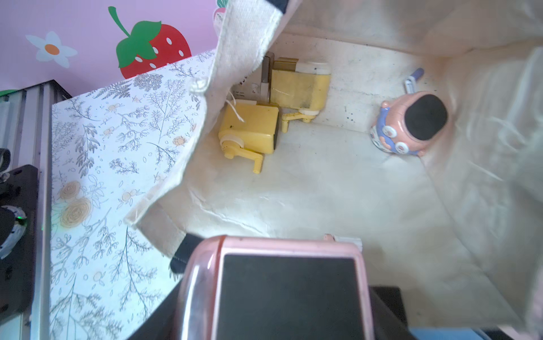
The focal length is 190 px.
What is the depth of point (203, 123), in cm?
10.6
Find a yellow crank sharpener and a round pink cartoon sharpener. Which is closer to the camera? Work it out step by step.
Yellow crank sharpener: at (300, 79), depth ≈ 27.2 cm
Round pink cartoon sharpener: at (411, 121), depth ≈ 23.6 cm
Depths: 23.6 < 27.2
Closer to the camera: round pink cartoon sharpener
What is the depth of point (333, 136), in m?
0.310
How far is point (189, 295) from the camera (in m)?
0.055
